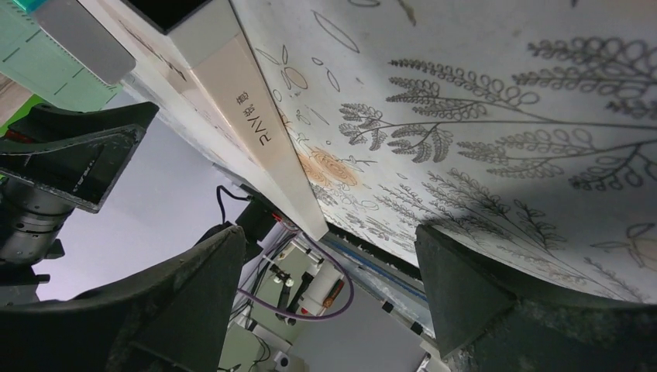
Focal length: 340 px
If I'm looking through this camera, how far away is the spot at <380, 271>?
Approximately 39.2cm
What distance is the spot at <518, 156> from the camera at?
Approximately 6.9cm
Between the spot at <227, 312> and the spot at <87, 84>, which is nearer the lens?
The spot at <227, 312>
Which sits closer to the camera, the spot at <180, 173> or the spot at <513, 301>, in this frame?
The spot at <513, 301>
Estimate depth: the spot at <110, 223>.
Approximately 76.6cm
What's the spatial distance between the spot at <380, 271> and the spot at <87, 84>?
Approximately 52.4cm
